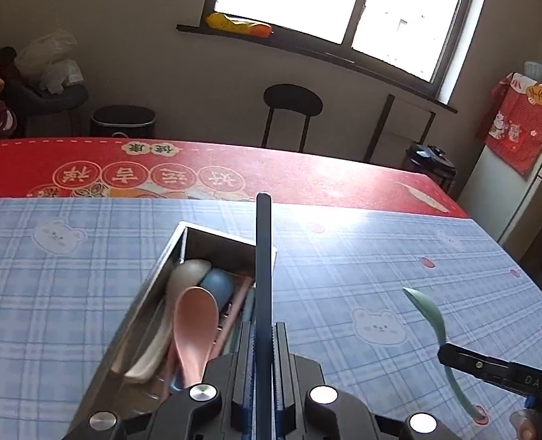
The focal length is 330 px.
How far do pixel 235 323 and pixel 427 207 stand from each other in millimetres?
534

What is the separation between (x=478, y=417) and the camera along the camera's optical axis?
23.2 cm

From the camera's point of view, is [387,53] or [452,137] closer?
[387,53]

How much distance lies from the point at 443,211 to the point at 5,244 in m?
0.774

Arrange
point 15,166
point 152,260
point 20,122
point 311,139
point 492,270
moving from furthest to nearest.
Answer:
point 311,139 → point 20,122 → point 492,270 → point 15,166 → point 152,260

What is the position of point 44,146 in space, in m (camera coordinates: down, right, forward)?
(-0.133, -0.381, 0.444)

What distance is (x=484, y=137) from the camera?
1.687 meters

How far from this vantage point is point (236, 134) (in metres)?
1.343

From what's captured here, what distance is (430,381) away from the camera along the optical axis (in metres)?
0.264

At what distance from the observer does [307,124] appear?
4.320 feet

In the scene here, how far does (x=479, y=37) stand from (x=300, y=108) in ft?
4.138

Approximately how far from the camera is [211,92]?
3.957 feet

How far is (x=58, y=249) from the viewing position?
0.280 meters

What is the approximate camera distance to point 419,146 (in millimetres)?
1455

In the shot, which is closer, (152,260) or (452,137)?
(152,260)

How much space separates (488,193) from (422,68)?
83.6 centimetres

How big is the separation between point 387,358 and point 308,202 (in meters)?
0.275

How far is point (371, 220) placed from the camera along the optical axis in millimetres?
508

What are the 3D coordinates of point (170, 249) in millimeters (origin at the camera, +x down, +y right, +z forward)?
(25, -86, 270)

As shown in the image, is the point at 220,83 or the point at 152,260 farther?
the point at 220,83

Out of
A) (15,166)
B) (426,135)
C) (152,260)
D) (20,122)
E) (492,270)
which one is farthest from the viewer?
(426,135)

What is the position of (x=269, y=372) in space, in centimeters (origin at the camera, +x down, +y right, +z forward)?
(5.2, 0.0, 10.2)

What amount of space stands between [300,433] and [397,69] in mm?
1816
